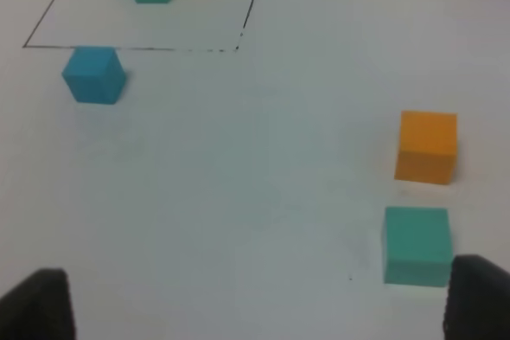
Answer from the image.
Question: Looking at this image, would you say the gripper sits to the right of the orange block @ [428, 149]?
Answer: No.

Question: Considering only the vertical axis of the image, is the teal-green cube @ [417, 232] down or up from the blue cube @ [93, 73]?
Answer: Down.

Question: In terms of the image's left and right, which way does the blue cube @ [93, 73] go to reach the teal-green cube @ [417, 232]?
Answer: Right.

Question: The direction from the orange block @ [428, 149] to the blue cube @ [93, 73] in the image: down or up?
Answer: Up.

